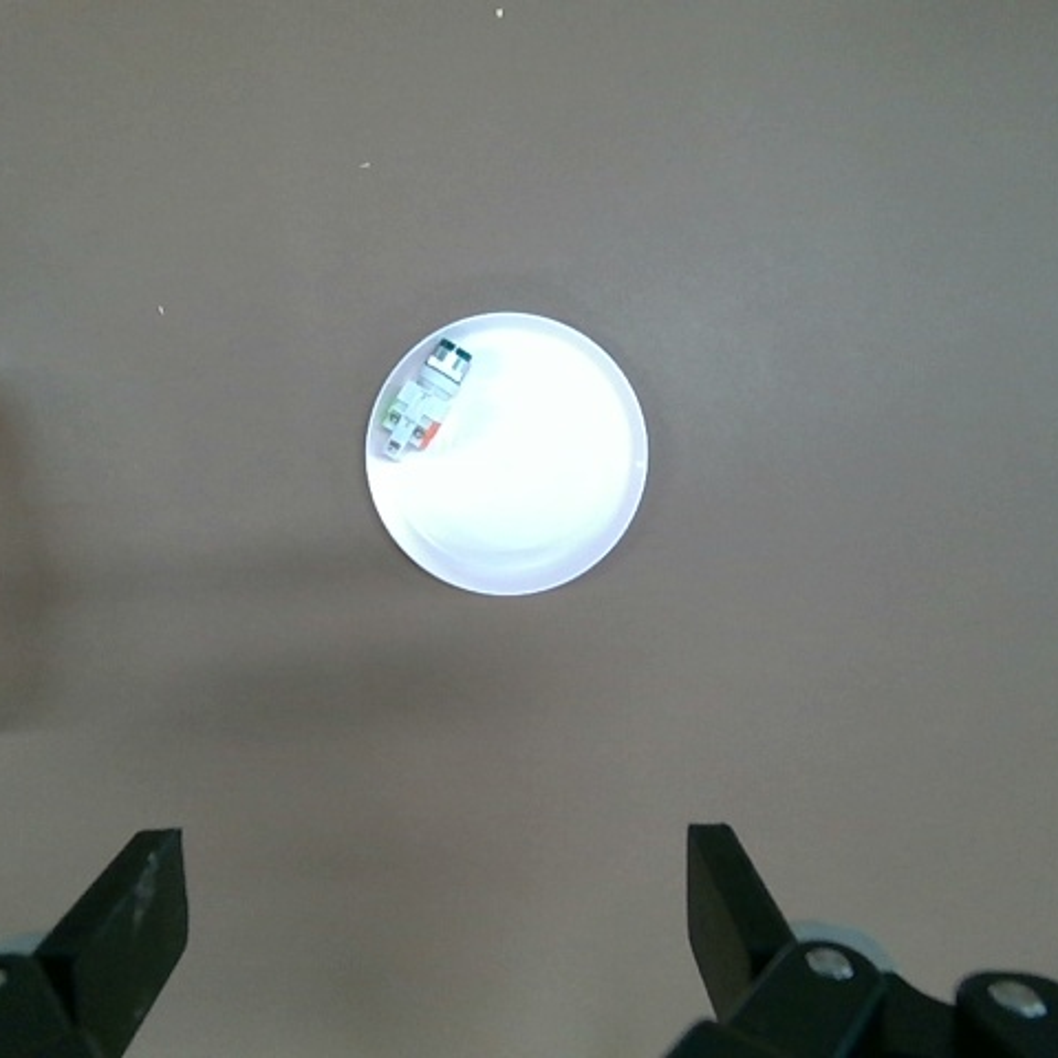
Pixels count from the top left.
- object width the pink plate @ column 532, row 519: 18.6 cm
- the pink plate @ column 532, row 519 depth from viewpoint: 57.5 cm
